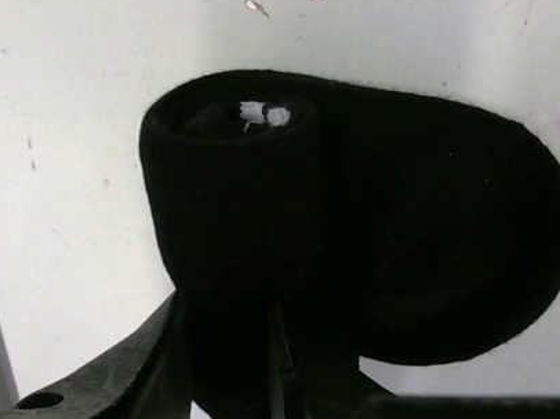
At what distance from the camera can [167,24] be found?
142mm

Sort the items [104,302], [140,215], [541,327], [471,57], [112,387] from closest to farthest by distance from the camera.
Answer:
[112,387], [471,57], [541,327], [140,215], [104,302]

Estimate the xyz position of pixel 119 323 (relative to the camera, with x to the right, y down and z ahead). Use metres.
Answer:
(-0.060, 0.043, 0.198)

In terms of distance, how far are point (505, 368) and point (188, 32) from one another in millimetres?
131

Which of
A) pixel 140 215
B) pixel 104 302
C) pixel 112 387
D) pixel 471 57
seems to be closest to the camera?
pixel 112 387

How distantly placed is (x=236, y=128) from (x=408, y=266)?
55mm

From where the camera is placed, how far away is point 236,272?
12.7 cm

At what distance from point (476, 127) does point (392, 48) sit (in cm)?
2.7

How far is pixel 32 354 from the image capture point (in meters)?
0.223

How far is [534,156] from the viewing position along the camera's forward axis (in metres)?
0.128

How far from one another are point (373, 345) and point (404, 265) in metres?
0.025

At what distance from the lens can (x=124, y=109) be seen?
0.157 m

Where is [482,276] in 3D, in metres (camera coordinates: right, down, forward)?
(0.050, 0.017, 0.137)

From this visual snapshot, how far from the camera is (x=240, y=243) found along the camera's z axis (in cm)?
12.4

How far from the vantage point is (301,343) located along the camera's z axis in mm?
101

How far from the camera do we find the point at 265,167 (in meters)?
0.117

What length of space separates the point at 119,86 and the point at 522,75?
0.104 metres

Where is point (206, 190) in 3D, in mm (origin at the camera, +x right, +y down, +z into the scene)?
(-16, -4, 118)

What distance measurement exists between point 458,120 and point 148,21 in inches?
3.25

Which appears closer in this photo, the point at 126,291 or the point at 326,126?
the point at 326,126

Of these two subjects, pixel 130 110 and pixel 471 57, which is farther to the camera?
pixel 130 110

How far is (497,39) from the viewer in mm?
123

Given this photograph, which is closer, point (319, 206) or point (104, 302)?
point (319, 206)
